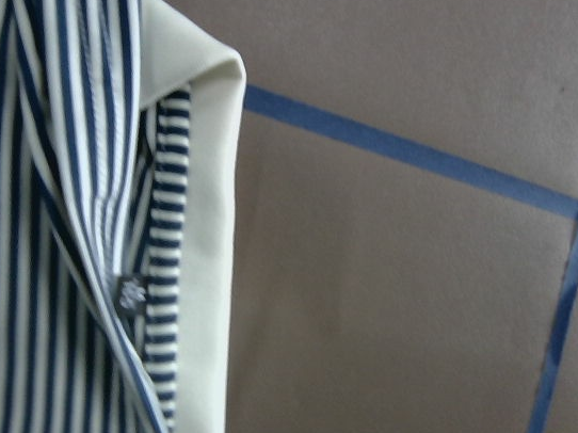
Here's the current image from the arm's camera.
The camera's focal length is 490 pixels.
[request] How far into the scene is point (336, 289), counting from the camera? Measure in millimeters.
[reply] About 209 mm.
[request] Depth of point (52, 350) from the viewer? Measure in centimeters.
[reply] 16 cm, roughly.
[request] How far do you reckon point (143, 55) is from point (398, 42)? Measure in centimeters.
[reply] Straight line: 11 cm.
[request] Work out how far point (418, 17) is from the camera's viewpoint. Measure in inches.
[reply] Around 8 in.
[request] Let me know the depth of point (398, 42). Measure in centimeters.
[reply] 21 cm.
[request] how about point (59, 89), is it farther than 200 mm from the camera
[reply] nope
